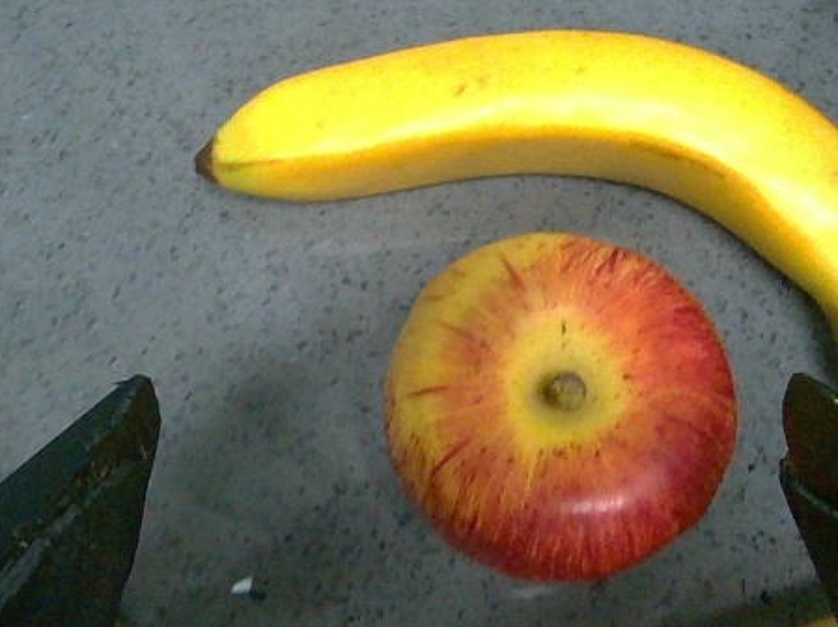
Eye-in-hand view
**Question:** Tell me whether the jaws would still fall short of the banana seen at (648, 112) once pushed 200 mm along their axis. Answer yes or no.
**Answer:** no

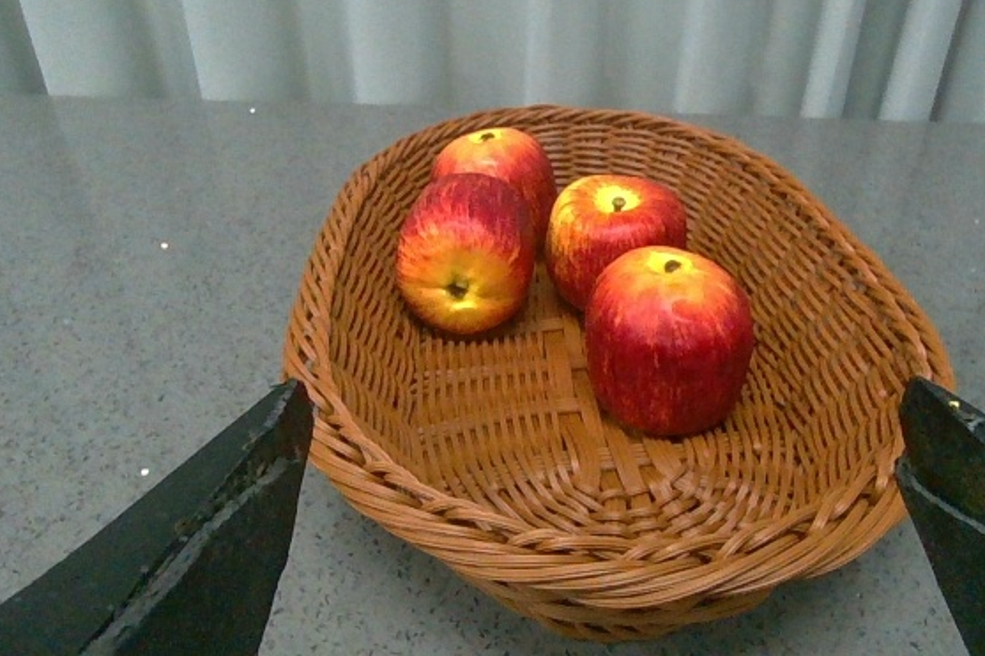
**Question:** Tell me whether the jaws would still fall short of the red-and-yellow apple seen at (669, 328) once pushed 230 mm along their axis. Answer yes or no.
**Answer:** no

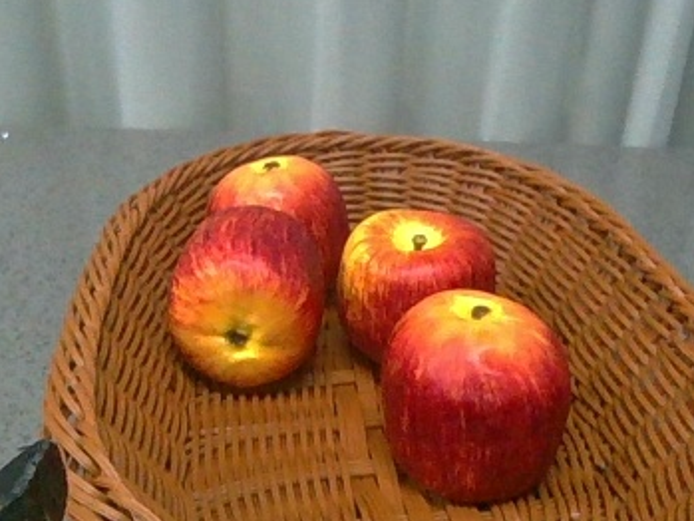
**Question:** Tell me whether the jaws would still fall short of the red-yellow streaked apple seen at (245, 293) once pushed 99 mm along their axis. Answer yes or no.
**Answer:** yes

